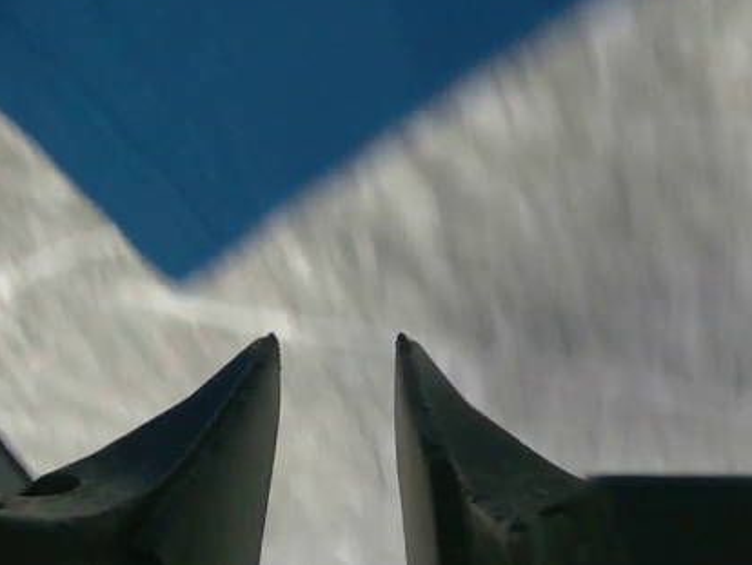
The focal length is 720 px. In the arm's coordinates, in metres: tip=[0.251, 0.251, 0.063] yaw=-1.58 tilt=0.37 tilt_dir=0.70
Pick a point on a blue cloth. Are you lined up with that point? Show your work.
Blue cloth: at (202, 15)
Spot straight below the gripper: (388, 233)
Gap right in the picture ~ -0.045 m
Gap up in the picture ~ 0.055 m
Picture right, in the arm's axes = (cos(yaw), sin(yaw)) = (cos(-1.58), sin(-1.58)) = (-0.009, -1.000)
Picture up, in the arm's axes = (-sin(yaw), cos(yaw)) = (1.000, -0.009)
Move = gap right * picture right + gap up * picture up = -0.045 * (-0.009, -1.000) + 0.055 * (1.000, -0.009) = (0.055, 0.045) m
New position = tip + move = (0.251, 0.251) + (0.055, 0.045) = (0.306, 0.296) m
Distance to move = sqrt(0.055**2 + 0.045**2) = 0.071 m
Lined up (within 0.02 m)? 0.071 >= 0.02, so no
